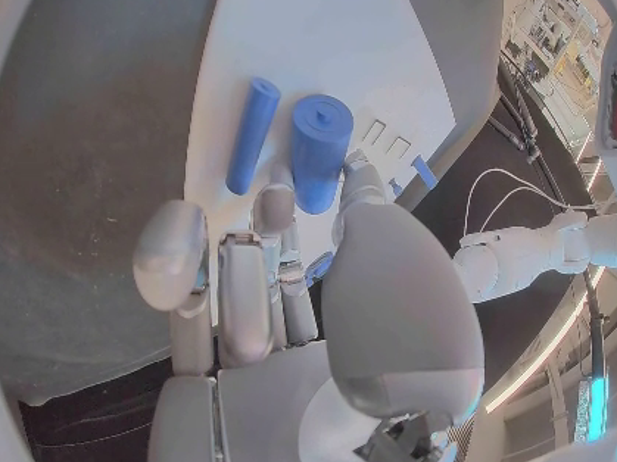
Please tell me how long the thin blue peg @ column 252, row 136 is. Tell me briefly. I'd put the thin blue peg @ column 252, row 136 at 5.0 cm.
